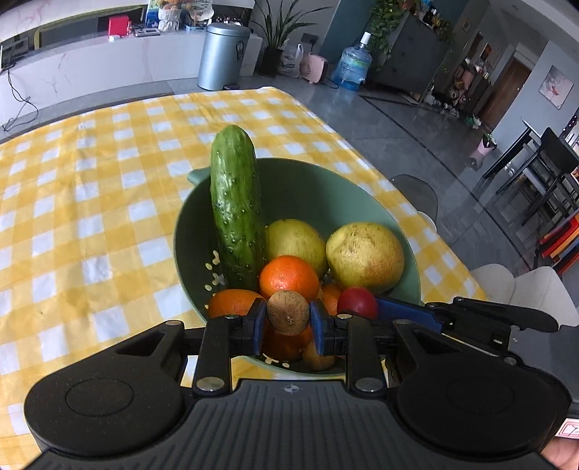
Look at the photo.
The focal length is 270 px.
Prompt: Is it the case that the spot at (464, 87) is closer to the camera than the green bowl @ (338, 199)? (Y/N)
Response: N

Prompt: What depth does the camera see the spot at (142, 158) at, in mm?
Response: 307 mm

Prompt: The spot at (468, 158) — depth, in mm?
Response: 2240 mm

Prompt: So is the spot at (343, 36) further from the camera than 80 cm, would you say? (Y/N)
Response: Y

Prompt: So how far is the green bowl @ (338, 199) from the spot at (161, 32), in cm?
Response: 164.2 cm

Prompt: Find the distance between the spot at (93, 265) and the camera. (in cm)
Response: 20.7 cm

